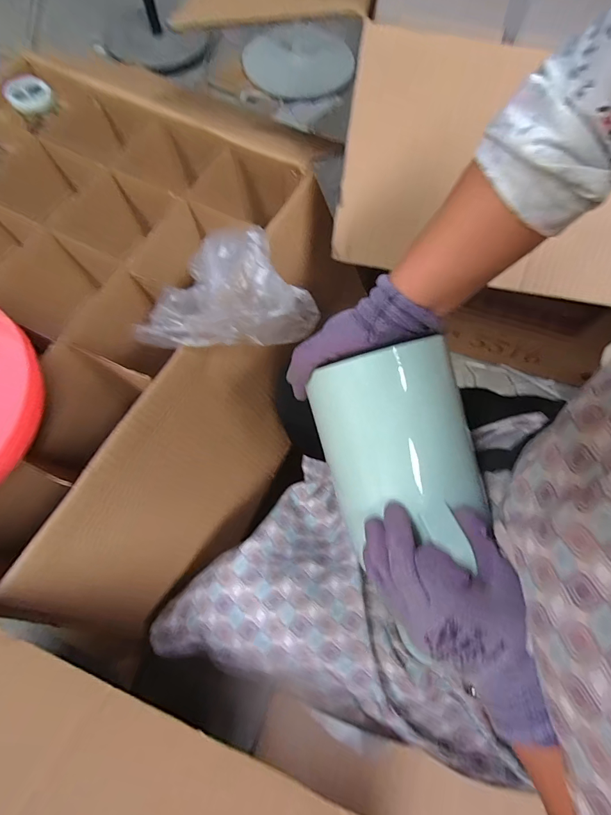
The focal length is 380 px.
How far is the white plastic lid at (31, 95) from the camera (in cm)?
55.0
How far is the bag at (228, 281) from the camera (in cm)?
44.4
